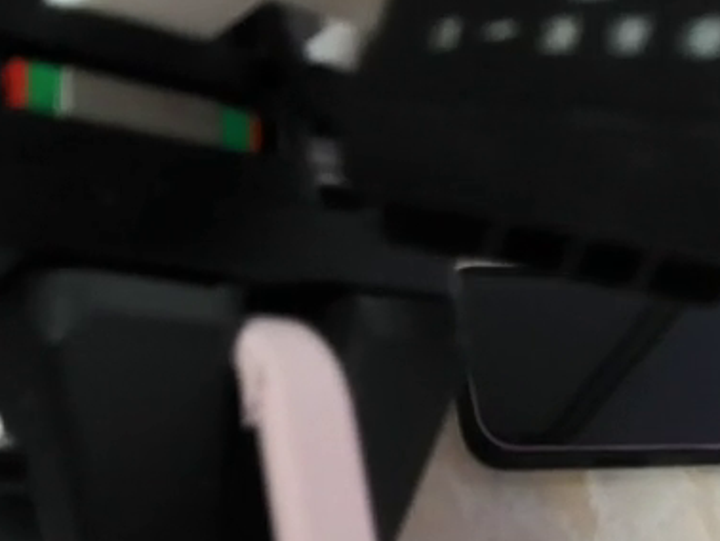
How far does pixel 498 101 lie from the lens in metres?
0.059

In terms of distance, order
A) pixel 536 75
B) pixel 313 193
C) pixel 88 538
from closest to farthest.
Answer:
pixel 536 75 < pixel 88 538 < pixel 313 193

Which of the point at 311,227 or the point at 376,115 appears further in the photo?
the point at 311,227

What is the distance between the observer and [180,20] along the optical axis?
3.85 inches

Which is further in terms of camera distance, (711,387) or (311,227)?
(711,387)

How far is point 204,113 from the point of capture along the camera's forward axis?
102 mm

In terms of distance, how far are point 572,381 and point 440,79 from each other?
0.920ft

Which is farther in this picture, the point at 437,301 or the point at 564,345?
the point at 564,345

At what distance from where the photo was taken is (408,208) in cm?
7.2

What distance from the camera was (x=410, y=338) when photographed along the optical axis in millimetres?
112

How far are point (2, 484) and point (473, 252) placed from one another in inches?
2.98

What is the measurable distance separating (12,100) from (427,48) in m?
0.042

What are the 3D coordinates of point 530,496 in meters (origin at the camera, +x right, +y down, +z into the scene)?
(0.057, 0.074, 0.314)

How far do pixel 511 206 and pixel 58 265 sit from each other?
0.149 feet

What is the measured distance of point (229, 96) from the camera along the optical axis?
0.106 metres

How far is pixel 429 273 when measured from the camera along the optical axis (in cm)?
11.8

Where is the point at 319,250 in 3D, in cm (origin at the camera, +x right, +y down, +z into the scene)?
(-0.5, -0.2, 10.7)

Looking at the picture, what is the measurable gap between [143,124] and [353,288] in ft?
0.100

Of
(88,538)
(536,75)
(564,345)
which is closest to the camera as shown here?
(536,75)

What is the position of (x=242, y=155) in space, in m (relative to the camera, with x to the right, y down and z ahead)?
(-0.012, -0.012, 0.103)

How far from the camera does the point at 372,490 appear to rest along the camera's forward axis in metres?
0.111

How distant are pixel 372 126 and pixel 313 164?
0.142 feet

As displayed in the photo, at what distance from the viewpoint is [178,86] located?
10.1 cm
